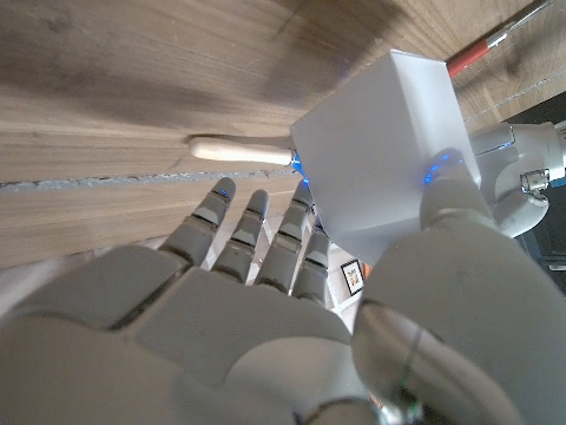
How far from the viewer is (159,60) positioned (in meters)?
0.142

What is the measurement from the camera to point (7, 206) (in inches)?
8.98

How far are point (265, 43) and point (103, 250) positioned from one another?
1.401ft

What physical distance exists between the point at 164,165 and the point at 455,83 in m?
0.318

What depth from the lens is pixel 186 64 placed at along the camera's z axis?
0.491ft

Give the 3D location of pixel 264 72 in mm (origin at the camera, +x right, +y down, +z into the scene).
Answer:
(-11, -84, 175)

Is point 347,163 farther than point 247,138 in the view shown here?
No

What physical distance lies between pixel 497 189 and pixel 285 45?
0.954 ft

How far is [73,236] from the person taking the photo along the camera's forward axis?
0.349 m

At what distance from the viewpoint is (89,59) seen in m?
0.130

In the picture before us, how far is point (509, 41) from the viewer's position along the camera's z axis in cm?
23.9

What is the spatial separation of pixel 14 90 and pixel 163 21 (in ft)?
0.250

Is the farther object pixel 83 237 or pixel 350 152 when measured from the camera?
pixel 83 237

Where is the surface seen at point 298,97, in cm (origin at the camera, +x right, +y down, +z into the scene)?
(1.4, -8.5, 21.5)

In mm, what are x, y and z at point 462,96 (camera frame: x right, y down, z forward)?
(234, -139, 331)

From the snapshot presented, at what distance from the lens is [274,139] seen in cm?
27.5

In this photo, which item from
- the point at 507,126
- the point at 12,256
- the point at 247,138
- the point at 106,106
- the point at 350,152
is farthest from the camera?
the point at 12,256

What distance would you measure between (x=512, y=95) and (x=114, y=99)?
1.767ft

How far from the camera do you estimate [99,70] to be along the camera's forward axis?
0.137m

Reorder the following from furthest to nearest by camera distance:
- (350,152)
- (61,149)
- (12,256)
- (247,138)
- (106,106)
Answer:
(12,256)
(247,138)
(61,149)
(106,106)
(350,152)

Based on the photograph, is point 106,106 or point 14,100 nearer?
point 14,100

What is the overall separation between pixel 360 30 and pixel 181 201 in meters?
0.282

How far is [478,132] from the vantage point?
0.986 ft
